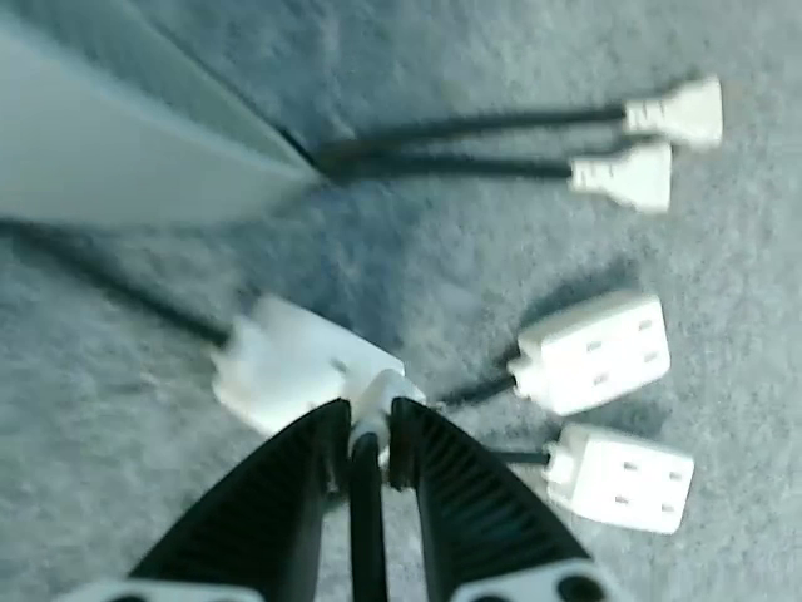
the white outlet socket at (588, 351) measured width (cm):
4
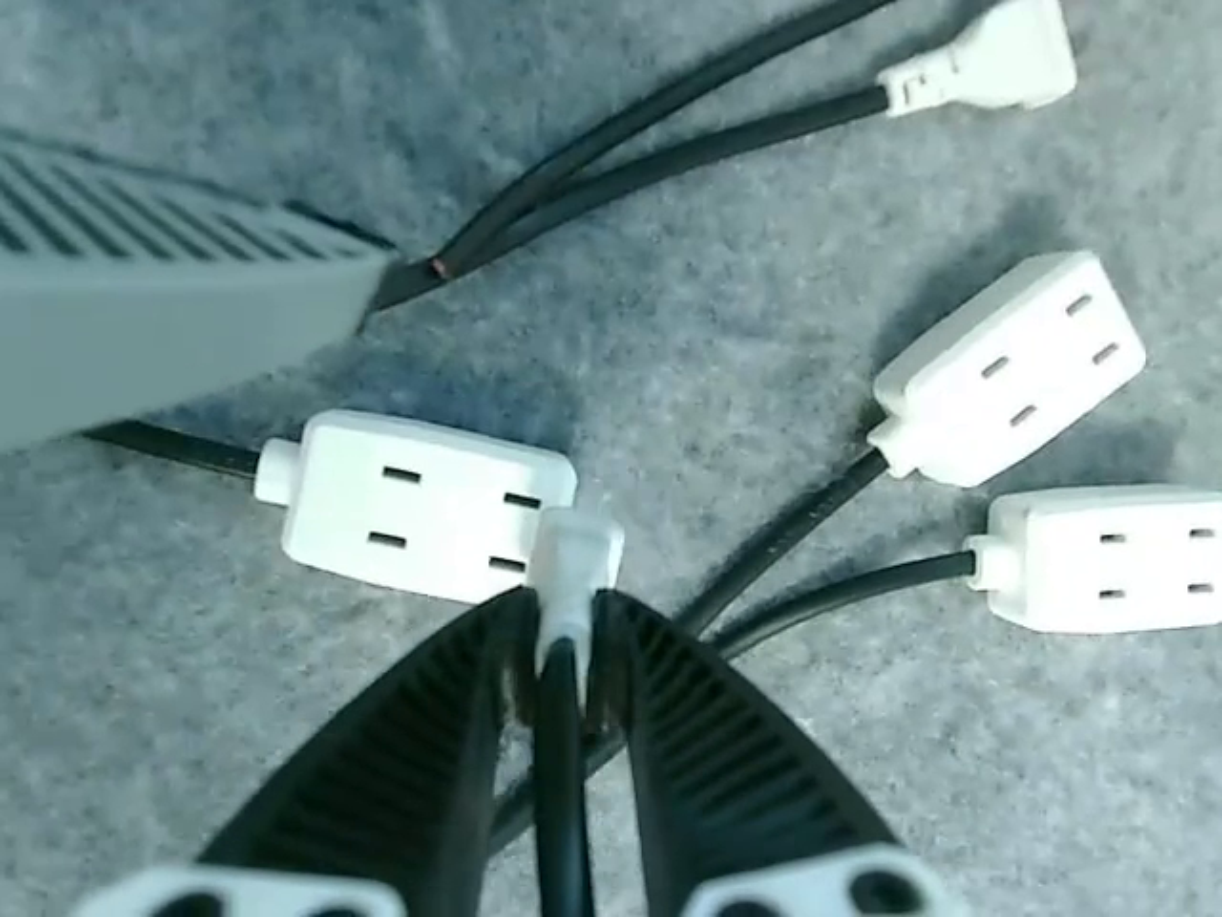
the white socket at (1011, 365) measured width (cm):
3
